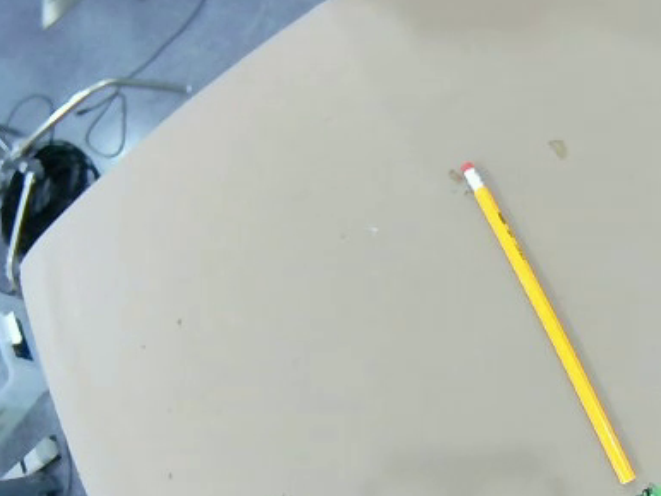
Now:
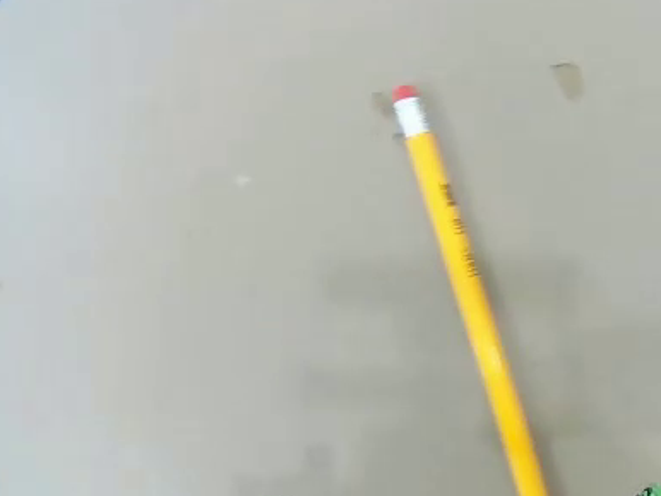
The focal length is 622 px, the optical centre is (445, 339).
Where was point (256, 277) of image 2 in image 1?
[389, 286]
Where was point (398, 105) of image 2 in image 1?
[466, 174]
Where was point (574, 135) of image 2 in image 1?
[568, 178]
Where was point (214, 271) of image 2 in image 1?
[360, 286]
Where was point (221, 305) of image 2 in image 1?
[367, 306]
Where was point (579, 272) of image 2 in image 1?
[583, 251]
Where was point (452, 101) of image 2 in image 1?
[496, 170]
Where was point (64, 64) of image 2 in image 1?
[227, 171]
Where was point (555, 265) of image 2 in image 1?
[569, 250]
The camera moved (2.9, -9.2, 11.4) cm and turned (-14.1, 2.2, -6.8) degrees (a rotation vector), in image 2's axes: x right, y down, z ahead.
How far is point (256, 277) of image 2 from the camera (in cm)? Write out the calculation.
Match in image 1: (389, 286)
Lens distortion: too large to triangulate
Depth by eye ≈ 20.0 cm
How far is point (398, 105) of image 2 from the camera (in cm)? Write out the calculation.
Match in image 1: (466, 174)
Lens distortion: too large to triangulate
Depth by eye ≈ 18.0 cm
